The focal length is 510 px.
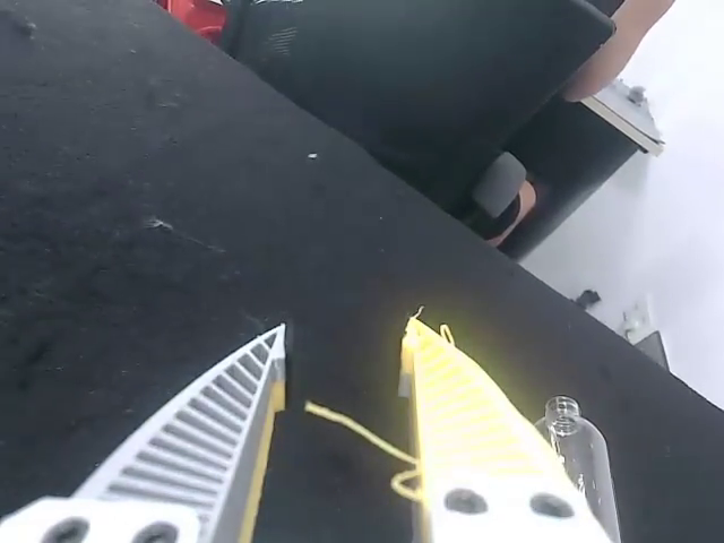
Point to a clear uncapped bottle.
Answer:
(577,447)

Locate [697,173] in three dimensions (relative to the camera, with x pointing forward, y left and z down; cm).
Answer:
(148.4, -100.5, -26.7)

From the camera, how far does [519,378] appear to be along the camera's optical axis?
1.116 feet

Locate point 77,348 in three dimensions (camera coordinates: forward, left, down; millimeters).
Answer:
(213, 112, 34)

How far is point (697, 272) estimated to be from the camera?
1.402 meters

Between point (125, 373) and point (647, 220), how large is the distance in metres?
1.709

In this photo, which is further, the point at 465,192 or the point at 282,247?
the point at 465,192

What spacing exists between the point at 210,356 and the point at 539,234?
5.551 ft

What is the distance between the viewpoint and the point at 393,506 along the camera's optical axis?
232 mm

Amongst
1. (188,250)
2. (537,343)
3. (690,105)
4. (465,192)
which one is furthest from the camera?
(690,105)

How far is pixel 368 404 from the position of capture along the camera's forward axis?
264 millimetres

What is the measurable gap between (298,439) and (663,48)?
192.2cm

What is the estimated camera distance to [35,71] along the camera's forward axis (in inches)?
12.26

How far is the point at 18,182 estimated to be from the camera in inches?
9.97

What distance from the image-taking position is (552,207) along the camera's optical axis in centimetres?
170.4

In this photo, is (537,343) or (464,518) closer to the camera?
(464,518)

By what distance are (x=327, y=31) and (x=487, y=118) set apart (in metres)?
0.215

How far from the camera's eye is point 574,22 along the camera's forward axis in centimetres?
52.6
